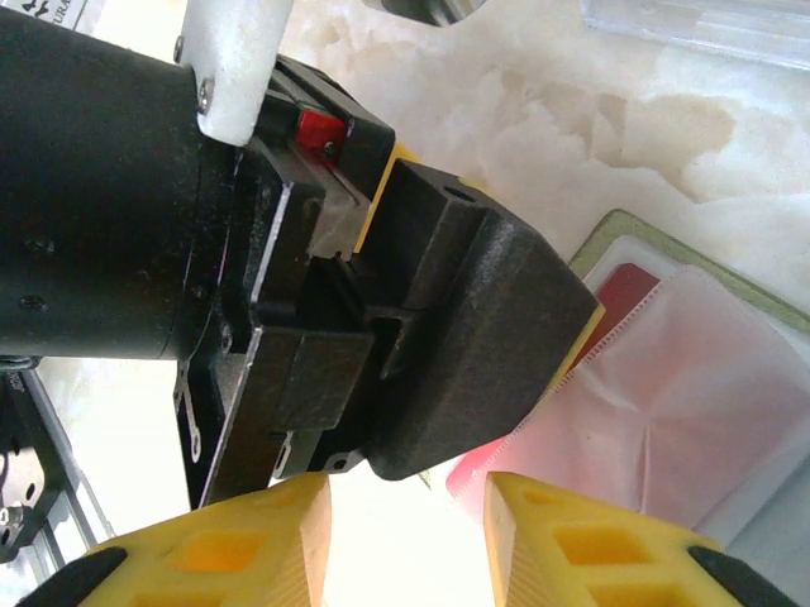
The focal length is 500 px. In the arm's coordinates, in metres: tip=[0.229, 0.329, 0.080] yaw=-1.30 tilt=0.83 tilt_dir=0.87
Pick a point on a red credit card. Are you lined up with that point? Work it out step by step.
Red credit card: pixel (630, 283)
Going straight down, the gripper lands at: (526, 464)
Gap right in the picture ≈ 0.034 m
Gap up in the picture ≈ 0.052 m
Picture right, in the arm's axes = (cos(yaw), sin(yaw)) = (cos(-1.30), sin(-1.30)) = (0.267, -0.964)
Picture up, in the arm's axes = (-sin(yaw), cos(yaw)) = (0.964, 0.267)
Move = gap right × picture right + gap up × picture up = 0.034 × (0.267, -0.964) + 0.052 × (0.964, 0.267) = (0.059, -0.019) m
Target = tip + move = (0.229, 0.329) + (0.059, -0.019) = (0.288, 0.310) m
Length of the move = √(0.059² + (-0.019)²) = 0.062 m
Lined up (within 0.02 m)? 0.062 ≥ 0.02, so no
